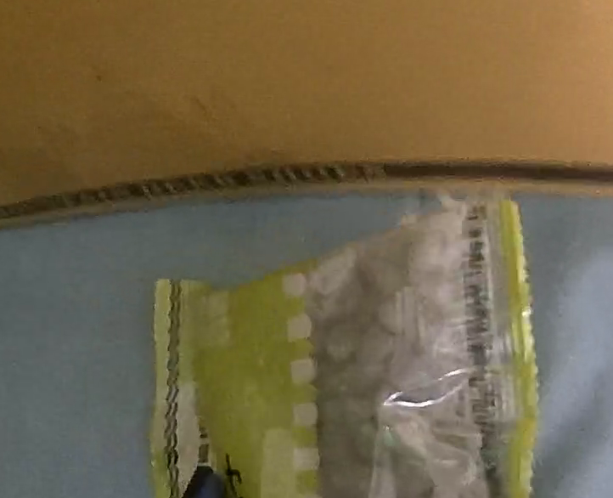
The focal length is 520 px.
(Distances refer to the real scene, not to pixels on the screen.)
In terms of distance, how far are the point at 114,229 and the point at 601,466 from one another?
150mm

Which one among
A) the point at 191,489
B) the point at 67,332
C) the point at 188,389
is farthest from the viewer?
the point at 67,332

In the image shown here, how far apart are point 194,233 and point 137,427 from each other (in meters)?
0.06

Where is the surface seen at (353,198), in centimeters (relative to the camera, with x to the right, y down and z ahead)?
(1.3, -1.4, 14.2)

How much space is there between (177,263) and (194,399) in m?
0.04

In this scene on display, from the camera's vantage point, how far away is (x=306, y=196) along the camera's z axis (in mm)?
145

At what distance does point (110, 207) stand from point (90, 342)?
44 mm

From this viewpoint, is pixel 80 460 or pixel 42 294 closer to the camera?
pixel 80 460

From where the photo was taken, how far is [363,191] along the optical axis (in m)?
0.14

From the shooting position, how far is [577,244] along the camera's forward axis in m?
0.12

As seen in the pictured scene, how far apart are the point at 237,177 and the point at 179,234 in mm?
23

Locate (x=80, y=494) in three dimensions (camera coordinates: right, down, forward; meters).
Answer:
(-0.063, 0.062, 0.119)

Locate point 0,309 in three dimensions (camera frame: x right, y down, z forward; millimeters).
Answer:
(-103, 15, 153)

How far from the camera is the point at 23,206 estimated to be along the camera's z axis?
0.16 meters

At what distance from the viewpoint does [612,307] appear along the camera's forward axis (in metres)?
0.11

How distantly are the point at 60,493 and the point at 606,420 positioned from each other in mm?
143

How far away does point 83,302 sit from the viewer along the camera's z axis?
0.15m

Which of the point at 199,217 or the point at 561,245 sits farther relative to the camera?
the point at 199,217

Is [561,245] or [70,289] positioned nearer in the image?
[561,245]

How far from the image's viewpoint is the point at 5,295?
0.15 metres

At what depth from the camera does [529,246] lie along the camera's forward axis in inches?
4.95

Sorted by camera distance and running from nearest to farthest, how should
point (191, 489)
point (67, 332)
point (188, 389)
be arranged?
point (191, 489) < point (188, 389) < point (67, 332)

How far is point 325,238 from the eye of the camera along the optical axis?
0.453 feet
